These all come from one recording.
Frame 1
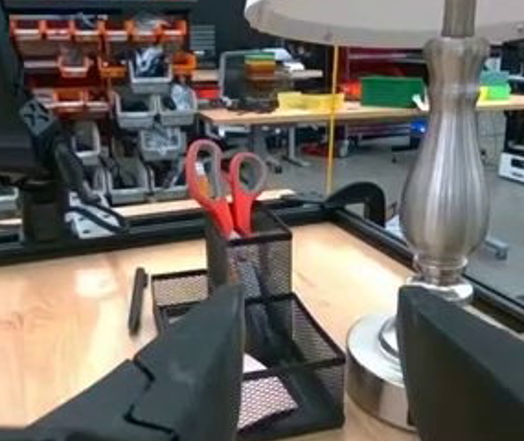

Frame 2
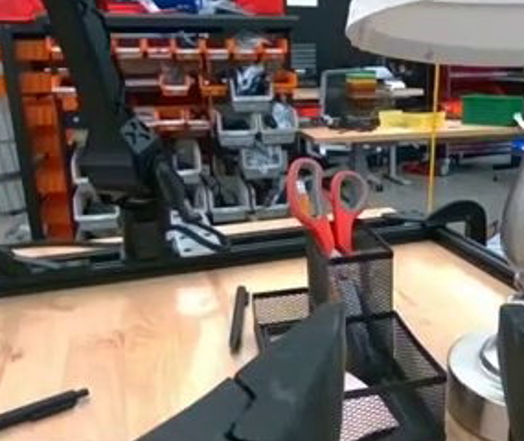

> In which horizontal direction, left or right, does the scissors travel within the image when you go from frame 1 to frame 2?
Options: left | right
right
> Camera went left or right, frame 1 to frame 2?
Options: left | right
left
